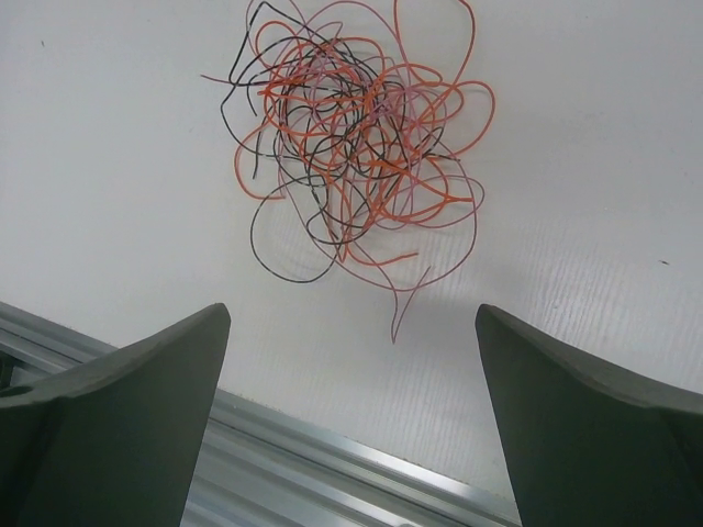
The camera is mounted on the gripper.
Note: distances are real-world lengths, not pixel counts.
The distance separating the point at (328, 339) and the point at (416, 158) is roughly 15.3 centimeters.
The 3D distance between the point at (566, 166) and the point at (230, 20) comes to 30.5 centimeters.
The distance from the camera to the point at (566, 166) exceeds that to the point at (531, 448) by 18.2 centimeters.
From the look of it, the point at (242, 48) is 36.7 centimeters from the camera.
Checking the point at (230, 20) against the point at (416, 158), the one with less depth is the point at (416, 158).
